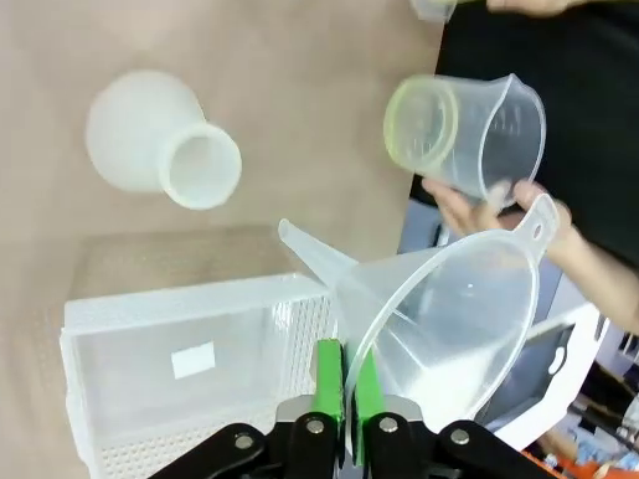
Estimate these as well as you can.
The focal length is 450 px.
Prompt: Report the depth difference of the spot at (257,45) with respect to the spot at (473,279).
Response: It's 23.9 centimeters farther away.

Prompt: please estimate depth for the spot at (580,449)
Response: Estimated at 293.6 centimeters.

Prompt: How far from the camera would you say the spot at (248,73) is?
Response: It's roughly 40.8 centimeters from the lens.

